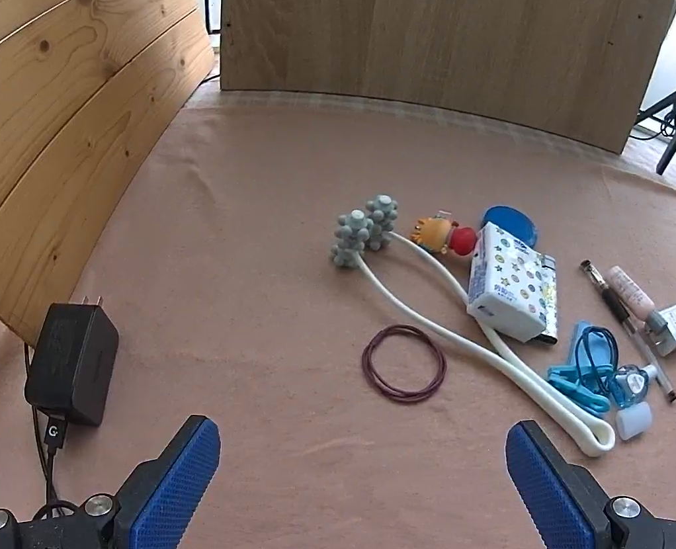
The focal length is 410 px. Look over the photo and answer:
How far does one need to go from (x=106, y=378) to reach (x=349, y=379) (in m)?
0.154

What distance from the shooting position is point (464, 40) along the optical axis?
0.406 m

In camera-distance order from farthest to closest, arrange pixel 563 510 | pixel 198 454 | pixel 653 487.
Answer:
pixel 653 487 > pixel 198 454 > pixel 563 510

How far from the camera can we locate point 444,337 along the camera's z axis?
0.838 feet

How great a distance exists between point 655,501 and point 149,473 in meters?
0.310

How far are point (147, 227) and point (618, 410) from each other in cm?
38.4

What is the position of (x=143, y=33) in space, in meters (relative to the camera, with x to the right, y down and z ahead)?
(-0.203, -0.252, 0.335)

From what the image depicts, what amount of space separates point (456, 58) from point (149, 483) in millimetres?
494

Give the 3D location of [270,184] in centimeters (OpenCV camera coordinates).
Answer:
(-5.8, -7.8, 34.5)

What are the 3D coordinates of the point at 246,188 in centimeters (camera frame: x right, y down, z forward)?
(-7.9, -7.4, 34.0)

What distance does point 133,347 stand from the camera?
0.790ft

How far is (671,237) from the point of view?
369mm

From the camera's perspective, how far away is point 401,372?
245 millimetres

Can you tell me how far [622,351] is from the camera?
26.4 cm

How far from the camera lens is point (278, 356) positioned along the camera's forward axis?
24.7cm

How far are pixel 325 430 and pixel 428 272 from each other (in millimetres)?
140

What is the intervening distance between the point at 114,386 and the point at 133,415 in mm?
25

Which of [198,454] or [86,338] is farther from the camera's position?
[86,338]

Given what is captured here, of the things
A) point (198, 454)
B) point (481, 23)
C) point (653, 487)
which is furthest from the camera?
point (481, 23)

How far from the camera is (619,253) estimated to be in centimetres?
33.6

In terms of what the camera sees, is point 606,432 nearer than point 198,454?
No

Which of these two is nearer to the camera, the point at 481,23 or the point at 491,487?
the point at 491,487

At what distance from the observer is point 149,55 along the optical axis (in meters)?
0.353
